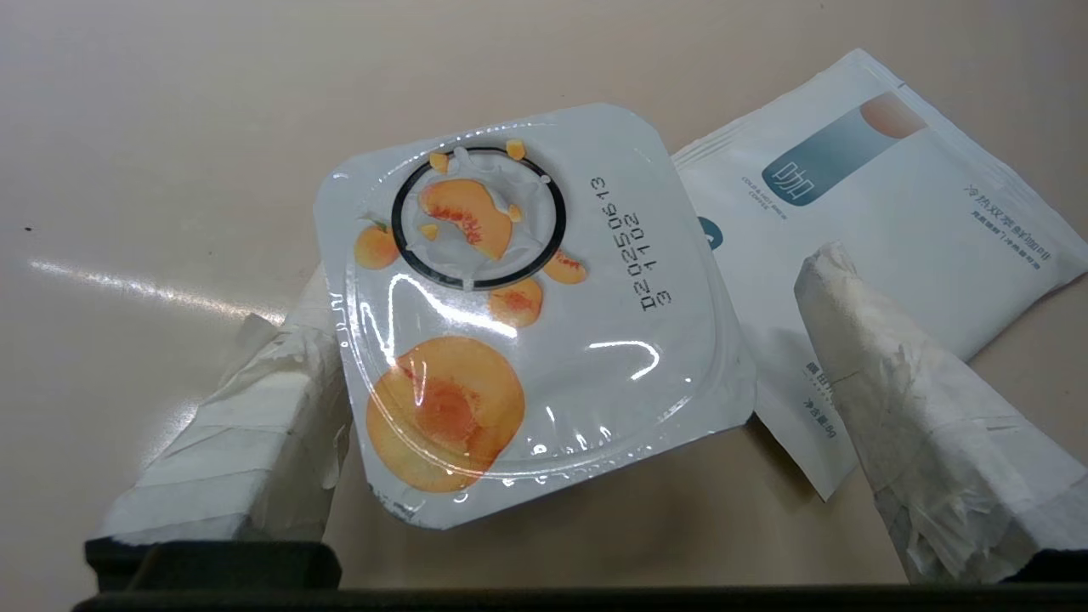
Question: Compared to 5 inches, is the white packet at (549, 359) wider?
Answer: nope

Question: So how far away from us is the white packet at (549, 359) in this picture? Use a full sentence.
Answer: From the viewpoint of this photo, the white packet at (549, 359) is 3.2 inches away.

